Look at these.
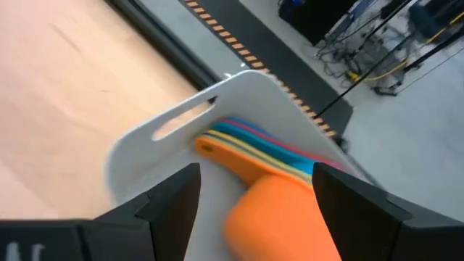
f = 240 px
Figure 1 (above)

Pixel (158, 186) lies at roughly 3.1 inches from the camera.
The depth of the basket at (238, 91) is 6.9 inches.
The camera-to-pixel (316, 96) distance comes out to 70.2 inches.
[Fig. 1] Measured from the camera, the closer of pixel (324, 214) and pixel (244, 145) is pixel (324, 214).
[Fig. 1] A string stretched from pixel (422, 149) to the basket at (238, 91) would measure 100.4 inches.
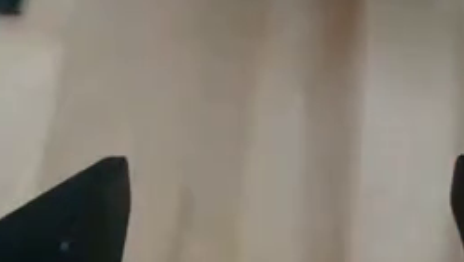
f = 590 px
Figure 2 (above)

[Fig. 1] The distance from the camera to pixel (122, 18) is 9.7 inches.
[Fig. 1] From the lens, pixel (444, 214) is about 69.3 inches away.
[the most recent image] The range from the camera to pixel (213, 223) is 9.9 inches.
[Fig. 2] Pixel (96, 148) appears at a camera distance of 10.4 inches.
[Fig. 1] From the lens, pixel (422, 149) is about 81.7 inches away.
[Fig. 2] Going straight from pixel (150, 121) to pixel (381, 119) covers 4.0 inches.
